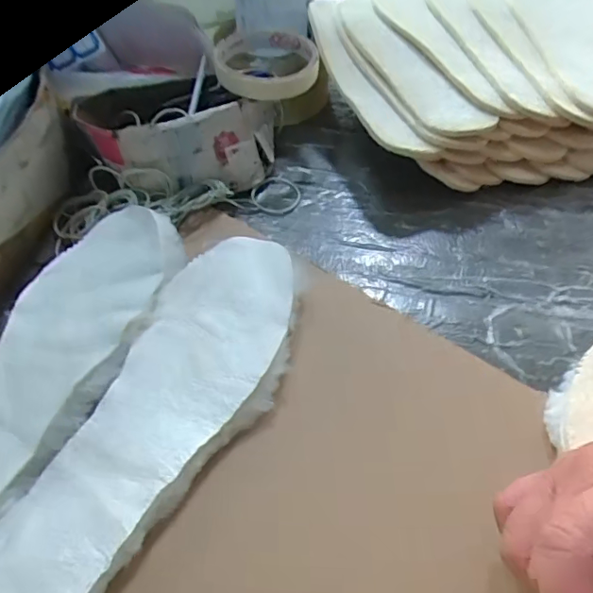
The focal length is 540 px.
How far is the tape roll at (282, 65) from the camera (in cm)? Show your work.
Edges: (213, 63), (320, 63)
True span ≈ 8.9 cm
Span in pixels = 320 - 213 = 107 px
Depth = focal length × true span / span in pixels = 540 × 8.9 / 107 = 44.9 cm
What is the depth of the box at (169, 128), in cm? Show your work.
Edges: (72, 119), (274, 133)
True span ≈ 16.5 cm
Span in pixels = √((274 - 72)² + (133 - 119)²) = 202 px
Depth = focal length × true span / span in pixels = 540 × 16.5 / 202 = 44.1 cm
